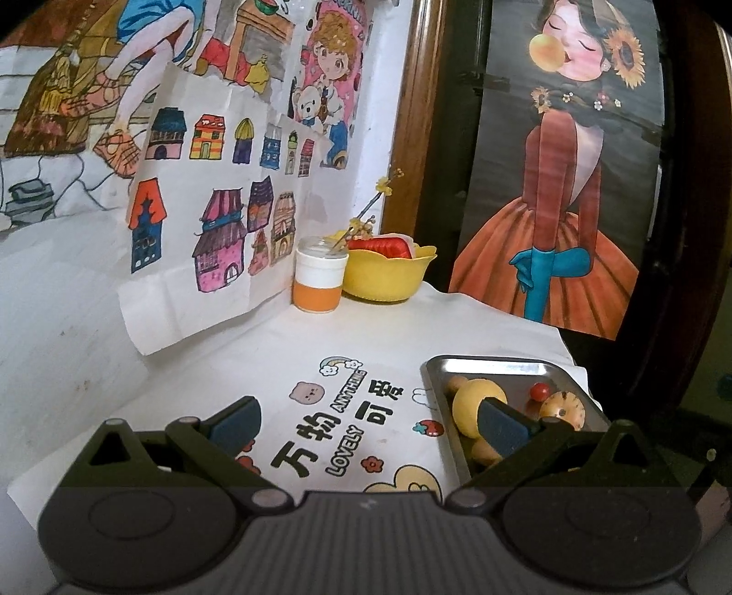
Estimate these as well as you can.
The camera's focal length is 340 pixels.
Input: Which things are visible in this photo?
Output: The photo shows a table with a printed white cloth, a metal tray holding round items, a yellow bowl, a white and orange container, wall drawings, a painting of a woman, and a black gripper.
Input: how far away is the printed cloth at x=320, y=362 from the camera in this shot
(Unit: centimeters) Answer in JSON.
Output: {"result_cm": 40.2}
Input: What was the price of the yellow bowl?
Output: The photo cannot show that.
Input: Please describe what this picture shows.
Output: A black gripper faces a table covered with a white printed cloth, on which rest a tray of round items, a yellow bowl and a white and orange container, with colourful drawings and a painting of a woman on the surrounding walls.
Input: Okay, the spot at x=125, y=401 versus the spot at x=489, y=54: which one's closer to the camera? Answer in JSON.
Output: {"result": "spot at x=125, y=401"}
Input: What's the range from the camera to the spot at x=616, y=214? (Unit: centimeters) Answer in JSON.
Output: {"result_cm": 77.3}
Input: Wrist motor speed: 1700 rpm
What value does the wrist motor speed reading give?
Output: The wrist motor speed reading is 1700 rpm.
